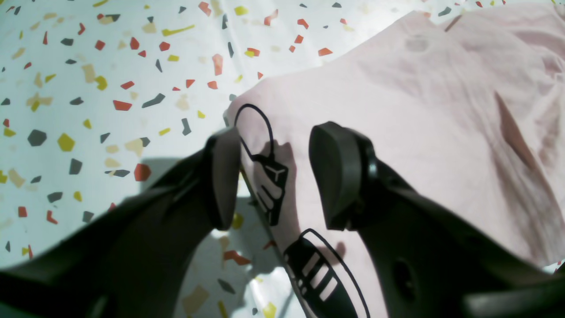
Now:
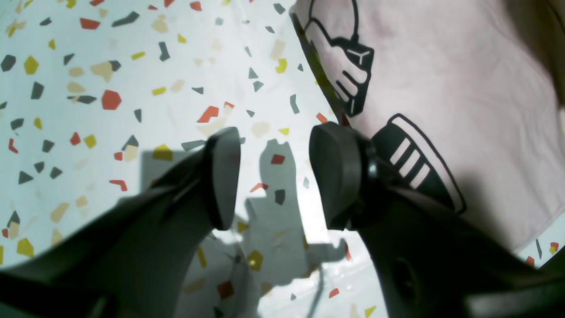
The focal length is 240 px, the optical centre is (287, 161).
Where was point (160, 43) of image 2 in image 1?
[183, 119]
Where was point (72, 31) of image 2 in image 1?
[106, 112]
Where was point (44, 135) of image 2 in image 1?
[85, 206]
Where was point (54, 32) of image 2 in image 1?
[91, 112]
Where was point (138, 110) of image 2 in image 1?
hidden
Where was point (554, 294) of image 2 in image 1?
on the gripper
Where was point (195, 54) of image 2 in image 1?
[212, 127]
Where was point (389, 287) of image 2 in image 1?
on the gripper
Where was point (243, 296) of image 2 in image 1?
out of view
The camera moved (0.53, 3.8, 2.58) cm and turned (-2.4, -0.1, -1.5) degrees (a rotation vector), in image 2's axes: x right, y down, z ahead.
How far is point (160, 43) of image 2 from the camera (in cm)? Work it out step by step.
Match in image 1: (183, 119)
Lens distortion: small
With the camera's turn undone = (183, 119) rotated by (2.4, 0.1, 1.5) degrees = (184, 106)
Disparity in y = 106 - 43 = 63 px
Pixels from centre = 106 - 161 = -55 px
Depth = (focal length * move down - pixels from centre * move ahead) / disparity = (240 * 3.8 - (-55) * 2.58) / 63 = (912 - (-141.9)) / 63 = 1053.9 / 63 = 16.7 cm
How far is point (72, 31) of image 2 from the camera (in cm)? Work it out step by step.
Match in image 1: (106, 112)
Lens distortion: small
With the camera's turn undone = (106, 112) rotated by (2.4, 0.1, 1.5) degrees = (106, 97)
Disparity in y = 97 - 31 = 66 px
Pixels from centre = 97 - 161 = -64 px
Depth = (focal length * move down - pixels from centre * move ahead) / disparity = (240 * 3.8 - (-64) * 2.58) / 66 = (912 - (-165.12)) / 66 = 1077.12 / 66 = 16.3 cm
